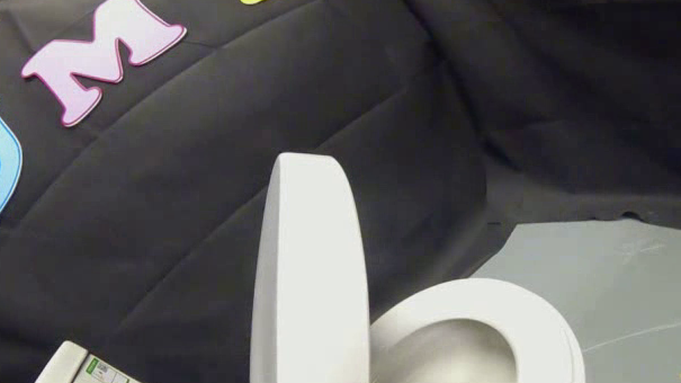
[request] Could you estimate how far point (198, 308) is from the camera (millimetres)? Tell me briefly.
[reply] The depth of point (198, 308) is 766 millimetres.
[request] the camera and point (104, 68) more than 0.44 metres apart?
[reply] Yes.
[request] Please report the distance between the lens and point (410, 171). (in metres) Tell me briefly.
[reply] Point (410, 171) appears at a camera distance of 0.958 metres.
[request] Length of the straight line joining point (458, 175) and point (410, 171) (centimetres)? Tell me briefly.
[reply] Point (458, 175) and point (410, 171) are 17.6 centimetres apart.
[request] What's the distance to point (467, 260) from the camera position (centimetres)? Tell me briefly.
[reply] Seen from the camera, point (467, 260) lies at a depth of 102.9 centimetres.
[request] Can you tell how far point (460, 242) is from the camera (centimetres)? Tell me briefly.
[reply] The range from the camera to point (460, 242) is 105.1 centimetres.
